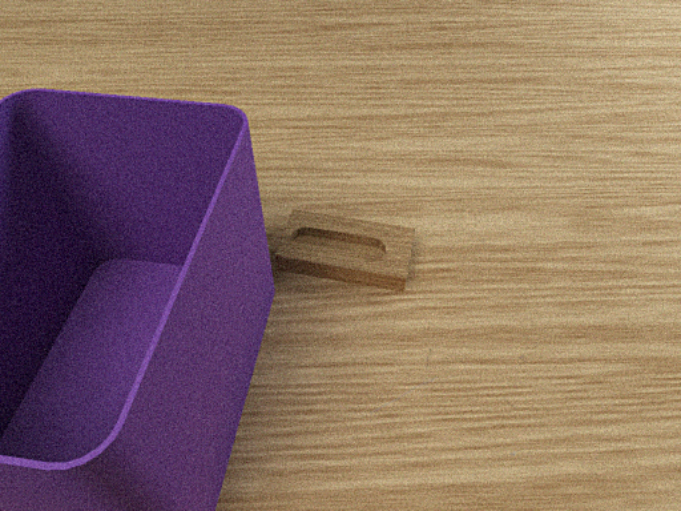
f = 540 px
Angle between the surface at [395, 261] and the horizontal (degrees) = 0
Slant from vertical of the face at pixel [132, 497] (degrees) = 0
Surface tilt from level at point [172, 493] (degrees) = 90
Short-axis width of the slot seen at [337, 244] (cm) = 2.1
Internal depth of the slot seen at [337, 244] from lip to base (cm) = 0.8
